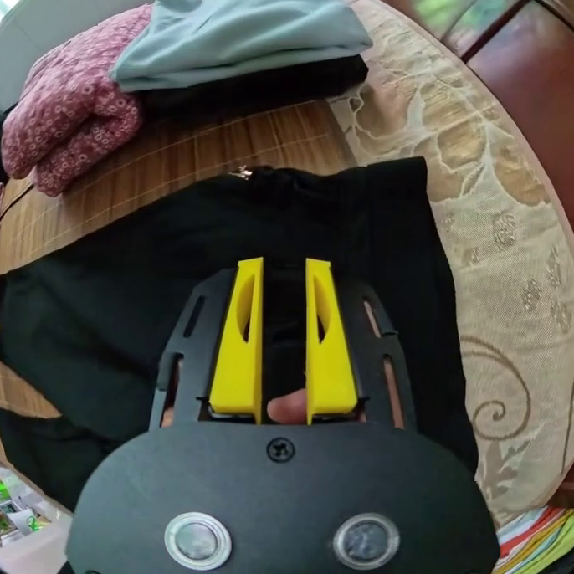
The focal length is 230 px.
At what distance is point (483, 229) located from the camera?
0.168m

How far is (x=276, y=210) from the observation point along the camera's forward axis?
236mm

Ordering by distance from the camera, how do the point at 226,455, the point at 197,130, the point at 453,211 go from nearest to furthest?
the point at 226,455 → the point at 453,211 → the point at 197,130

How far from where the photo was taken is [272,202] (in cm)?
23.6

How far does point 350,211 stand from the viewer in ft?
0.736

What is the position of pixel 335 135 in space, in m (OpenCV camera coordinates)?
(0.061, -0.188, 0.250)

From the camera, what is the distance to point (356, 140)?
0.797 ft

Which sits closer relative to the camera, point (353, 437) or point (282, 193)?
point (353, 437)

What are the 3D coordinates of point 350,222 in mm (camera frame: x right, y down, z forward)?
(64, -64, 224)

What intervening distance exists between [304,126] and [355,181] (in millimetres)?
115

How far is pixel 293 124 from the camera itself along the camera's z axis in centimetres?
26.0

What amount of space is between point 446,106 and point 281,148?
204 mm

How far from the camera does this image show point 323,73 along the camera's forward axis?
0.725 feet

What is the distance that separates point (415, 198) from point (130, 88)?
36.2 cm

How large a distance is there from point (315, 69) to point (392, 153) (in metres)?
0.149

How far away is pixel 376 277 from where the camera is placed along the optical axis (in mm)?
212

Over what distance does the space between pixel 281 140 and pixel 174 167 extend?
0.488ft

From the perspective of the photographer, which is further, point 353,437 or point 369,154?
point 369,154

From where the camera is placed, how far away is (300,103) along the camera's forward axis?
26.4 cm

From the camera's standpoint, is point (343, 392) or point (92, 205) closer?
point (343, 392)

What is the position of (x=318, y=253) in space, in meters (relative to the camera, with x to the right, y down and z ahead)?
(0.030, -0.033, 0.223)

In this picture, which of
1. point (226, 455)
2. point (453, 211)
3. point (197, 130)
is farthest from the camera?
point (197, 130)

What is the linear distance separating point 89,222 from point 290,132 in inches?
12.73
